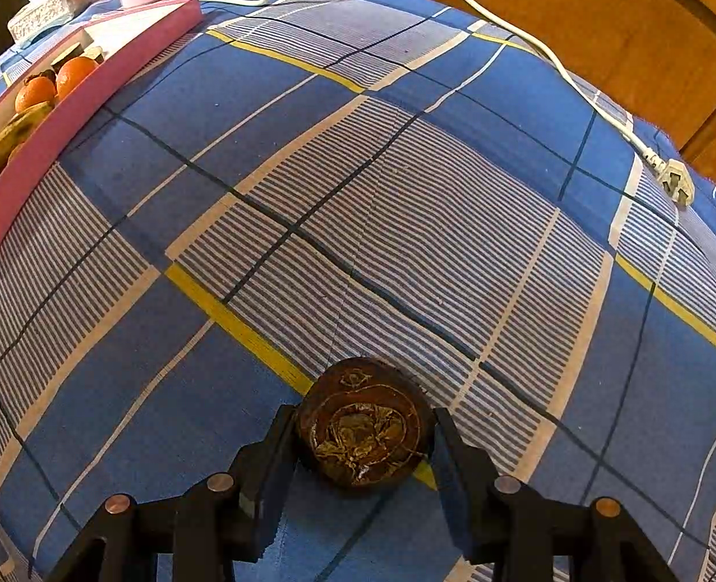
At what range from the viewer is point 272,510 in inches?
2.92

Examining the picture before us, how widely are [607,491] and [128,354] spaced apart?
21.7cm

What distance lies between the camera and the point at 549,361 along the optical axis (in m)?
0.136

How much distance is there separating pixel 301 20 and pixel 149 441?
0.325 m

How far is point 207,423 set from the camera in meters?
0.113

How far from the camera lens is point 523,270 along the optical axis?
156 millimetres

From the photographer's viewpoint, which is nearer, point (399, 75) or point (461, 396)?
point (461, 396)

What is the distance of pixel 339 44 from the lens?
0.745 feet

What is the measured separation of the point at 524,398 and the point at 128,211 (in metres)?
0.204

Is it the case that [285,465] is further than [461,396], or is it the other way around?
[461,396]

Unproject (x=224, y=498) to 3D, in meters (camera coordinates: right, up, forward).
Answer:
(-0.031, -0.047, 0.067)

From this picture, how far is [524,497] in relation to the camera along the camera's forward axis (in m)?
0.066

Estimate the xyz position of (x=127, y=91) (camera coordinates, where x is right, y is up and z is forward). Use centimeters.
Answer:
(-17.1, 15.4, 19.4)

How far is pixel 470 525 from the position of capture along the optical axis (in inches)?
2.47

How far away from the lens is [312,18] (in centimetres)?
24.6

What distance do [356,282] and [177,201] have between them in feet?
0.321

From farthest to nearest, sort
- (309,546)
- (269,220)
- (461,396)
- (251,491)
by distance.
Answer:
(269,220)
(461,396)
(309,546)
(251,491)

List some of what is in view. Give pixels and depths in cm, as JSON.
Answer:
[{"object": "checked cloth", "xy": [428, 178], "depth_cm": 17.2}, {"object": "dark mangosteen", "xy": [365, 432], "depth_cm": 9.8}]
